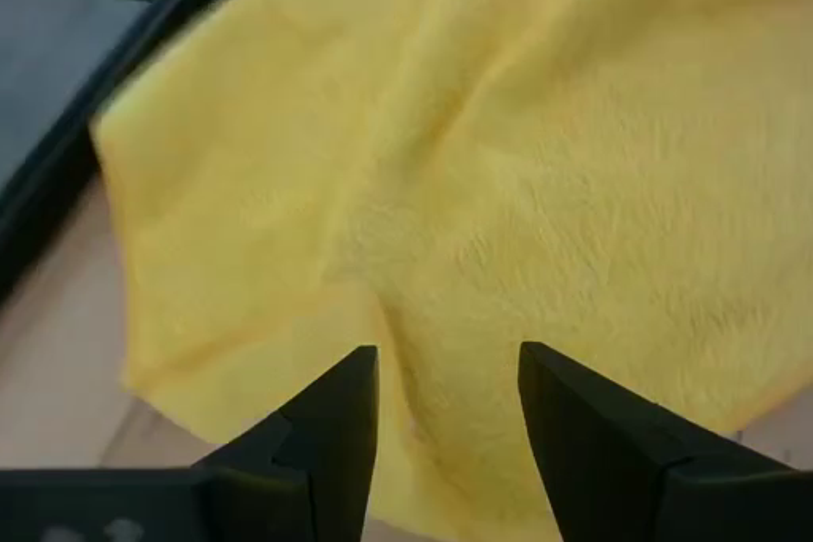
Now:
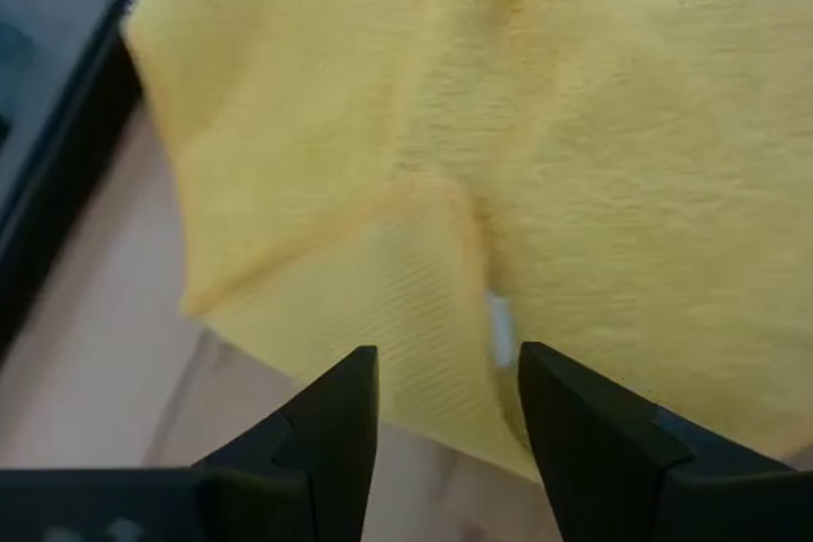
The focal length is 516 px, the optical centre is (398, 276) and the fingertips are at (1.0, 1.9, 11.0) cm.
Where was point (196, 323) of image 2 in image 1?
[127, 398]
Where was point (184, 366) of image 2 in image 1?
[113, 433]
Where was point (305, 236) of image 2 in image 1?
[243, 326]
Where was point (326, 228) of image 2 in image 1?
[262, 321]
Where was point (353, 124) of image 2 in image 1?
[290, 233]
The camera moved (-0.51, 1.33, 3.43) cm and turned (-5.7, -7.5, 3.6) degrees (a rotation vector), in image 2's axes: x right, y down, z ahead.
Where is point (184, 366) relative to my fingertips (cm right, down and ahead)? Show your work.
Same point in image 1: (113, 433)
Lens distortion: small, but the shift is too small to rely on once the turn is undone
Depth by eye ≈ 16.5 cm
Right of the camera = (x − centre x) × depth ÷ focal length = (184 − 398) × 16.5 ÷ 516 = -6.8 cm
Down from the camera = (y − centre y) × depth ÷ focal length = (366 − 276) × 16.5 ÷ 516 = 2.9 cm
Offset = (right, down, depth) − fingertips = (-6.8, 2.9, 16.5) − (1.0, 1.9, 11.0) = (-7.8, 1.0, 5.5) cm
Would the fingertips close on that exact spot? no
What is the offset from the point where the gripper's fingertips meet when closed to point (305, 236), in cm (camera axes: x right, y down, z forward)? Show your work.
Same point in image 1: (243, 326)
Lens distortion: small
Corrected for the turn = (243, 326) rotated by (5.7, 7.5, -3.6) degrees = (317, 281)
Disparity in y = 281 − 236 = 45 px
Pixels from centre = 281 − 276 = 5 px
Depth = (focal length × move down − pixels from centre × move ahead) ÷ disparity = (516 × 1.33 − 5 × 3.43) ÷ 45 = (686.28 − 17.15) ÷ 45 = 669.13 ÷ 45 = 14.9 cm
Right of the camera = (x − centre x) × depth ÷ focal length = (305 − 398) × 14.9 ÷ 516 = -2.7 cm
Down from the camera = (y − centre y) × depth ÷ focal length = (236 − 276) × 14.9 ÷ 516 = -1.2 cm
Offset = (right, down, depth) − fingertips = (-2.7, -1.2, 14.9) − (1.0, 1.9, 11.0) = (-3.7, -3.1, 3.9) cm
Would the fingertips close on that exact spot? no
